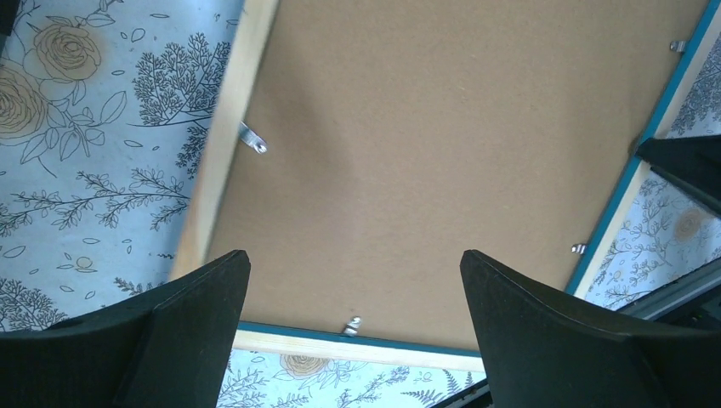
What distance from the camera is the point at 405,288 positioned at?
0.288 m

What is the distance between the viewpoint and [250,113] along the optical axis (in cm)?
21.5

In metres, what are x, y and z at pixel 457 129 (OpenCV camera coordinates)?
(0.067, -0.055, 0.258)

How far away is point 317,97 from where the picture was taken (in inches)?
8.80

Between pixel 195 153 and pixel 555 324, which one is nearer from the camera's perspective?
pixel 555 324

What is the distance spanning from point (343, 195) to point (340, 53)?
8.9 centimetres

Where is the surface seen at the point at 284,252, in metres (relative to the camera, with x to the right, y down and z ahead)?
(-0.053, 0.030, 0.247)

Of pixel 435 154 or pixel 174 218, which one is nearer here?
pixel 174 218

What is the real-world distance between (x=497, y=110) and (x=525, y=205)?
0.084m

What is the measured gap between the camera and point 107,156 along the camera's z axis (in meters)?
0.199

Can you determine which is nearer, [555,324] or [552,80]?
[555,324]

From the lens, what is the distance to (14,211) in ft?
0.632

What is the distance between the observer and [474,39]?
0.789 ft

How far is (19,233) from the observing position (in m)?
0.196

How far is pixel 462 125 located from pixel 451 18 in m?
0.069

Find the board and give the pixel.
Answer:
(426,144)

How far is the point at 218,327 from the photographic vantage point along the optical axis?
11.5 centimetres

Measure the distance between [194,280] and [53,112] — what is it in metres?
0.153
